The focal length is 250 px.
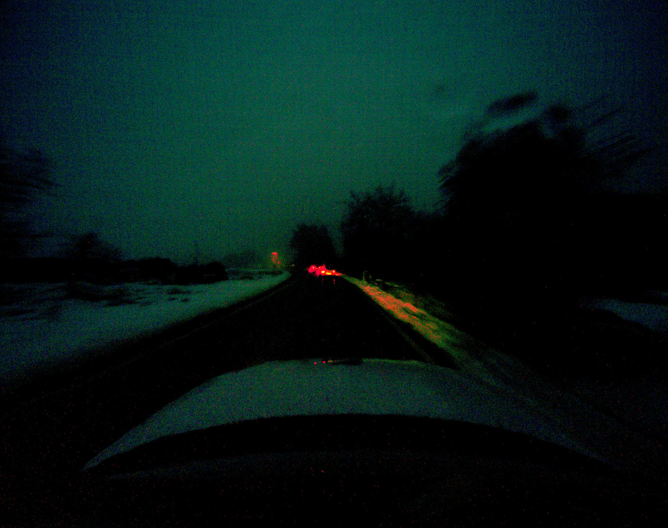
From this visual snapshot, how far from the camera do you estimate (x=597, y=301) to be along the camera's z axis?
309 inches

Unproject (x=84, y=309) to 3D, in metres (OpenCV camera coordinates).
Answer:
(-8.43, 1.52, 8.28)

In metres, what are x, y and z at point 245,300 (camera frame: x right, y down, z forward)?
(-4.15, 1.66, 11.10)

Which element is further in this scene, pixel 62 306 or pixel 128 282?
pixel 128 282

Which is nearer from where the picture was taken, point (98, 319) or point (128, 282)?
point (98, 319)

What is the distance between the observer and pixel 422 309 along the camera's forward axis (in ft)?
24.1

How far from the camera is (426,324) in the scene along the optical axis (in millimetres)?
5704

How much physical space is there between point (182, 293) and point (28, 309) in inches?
201

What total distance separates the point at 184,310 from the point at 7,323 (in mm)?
3864

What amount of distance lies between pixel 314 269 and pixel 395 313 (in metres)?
36.2

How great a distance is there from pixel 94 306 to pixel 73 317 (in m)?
2.13

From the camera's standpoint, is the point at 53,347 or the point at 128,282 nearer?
the point at 53,347

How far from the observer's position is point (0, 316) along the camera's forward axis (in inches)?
279

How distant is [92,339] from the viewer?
512cm

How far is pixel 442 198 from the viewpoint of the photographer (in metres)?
5.89

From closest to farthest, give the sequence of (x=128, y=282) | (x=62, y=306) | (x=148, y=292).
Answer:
(x=62, y=306) < (x=148, y=292) < (x=128, y=282)

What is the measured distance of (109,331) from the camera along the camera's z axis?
18.2ft

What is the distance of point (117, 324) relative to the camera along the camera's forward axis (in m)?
6.47

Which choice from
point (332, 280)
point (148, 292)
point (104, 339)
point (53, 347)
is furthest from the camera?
point (332, 280)

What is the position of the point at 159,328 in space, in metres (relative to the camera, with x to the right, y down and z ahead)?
(-4.29, 1.55, 6.00)

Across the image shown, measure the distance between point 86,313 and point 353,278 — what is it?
18.1 m

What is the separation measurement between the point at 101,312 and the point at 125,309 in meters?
0.84

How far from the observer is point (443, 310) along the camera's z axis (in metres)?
6.01
